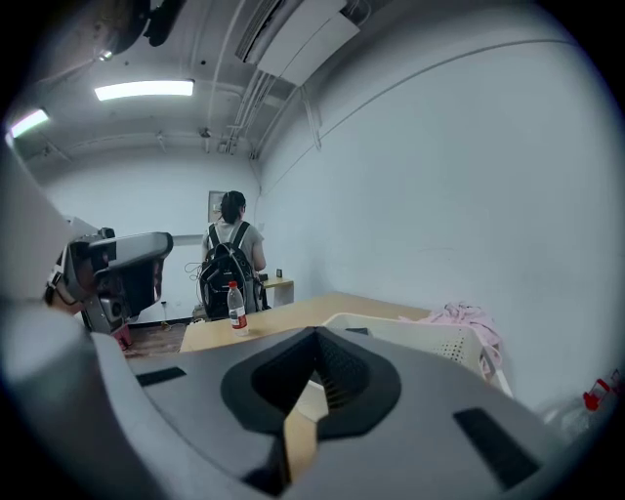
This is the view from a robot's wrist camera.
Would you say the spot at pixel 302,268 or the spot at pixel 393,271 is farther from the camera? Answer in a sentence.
The spot at pixel 302,268 is farther.
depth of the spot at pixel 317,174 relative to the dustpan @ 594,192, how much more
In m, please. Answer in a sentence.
I don't see any dustpan in this image.
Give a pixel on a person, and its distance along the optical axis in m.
256,248, 1.03 metres
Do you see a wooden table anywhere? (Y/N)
Y.
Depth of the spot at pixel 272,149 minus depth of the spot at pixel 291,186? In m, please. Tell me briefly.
Roughly 0.42 metres farther from the camera.
